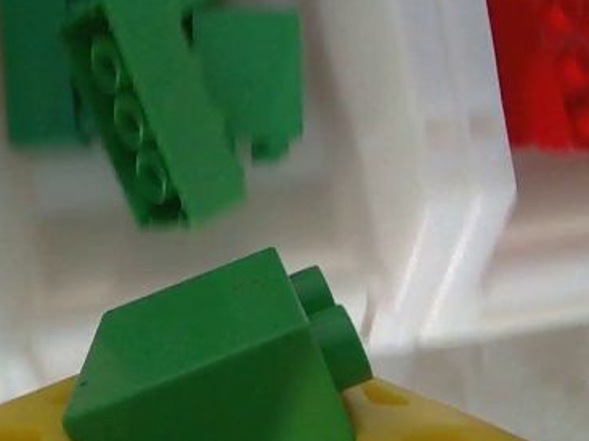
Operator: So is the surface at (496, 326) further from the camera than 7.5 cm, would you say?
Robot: yes
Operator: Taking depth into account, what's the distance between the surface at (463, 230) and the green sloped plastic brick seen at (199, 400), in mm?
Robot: 88 mm
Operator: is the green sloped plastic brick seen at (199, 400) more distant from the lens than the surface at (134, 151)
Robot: no
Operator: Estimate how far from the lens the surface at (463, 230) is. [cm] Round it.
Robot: 14 cm
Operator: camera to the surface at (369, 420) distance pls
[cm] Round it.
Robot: 8 cm
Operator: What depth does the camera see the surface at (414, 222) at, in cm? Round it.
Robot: 15 cm
